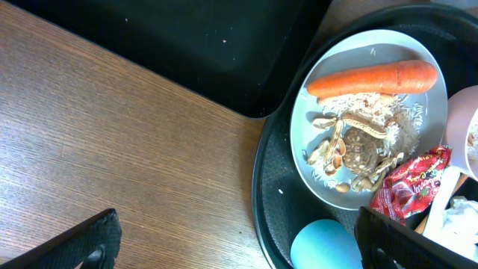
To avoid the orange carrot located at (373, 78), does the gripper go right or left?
Left.
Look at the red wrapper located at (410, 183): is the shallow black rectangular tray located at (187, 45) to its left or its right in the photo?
Left.
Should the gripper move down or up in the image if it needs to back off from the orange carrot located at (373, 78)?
Down.
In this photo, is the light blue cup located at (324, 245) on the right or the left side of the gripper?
Right.
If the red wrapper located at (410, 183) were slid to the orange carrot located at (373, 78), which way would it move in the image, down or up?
Up.
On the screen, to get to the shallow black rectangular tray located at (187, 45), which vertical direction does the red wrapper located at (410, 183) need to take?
Up.
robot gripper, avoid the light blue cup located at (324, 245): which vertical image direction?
Up.
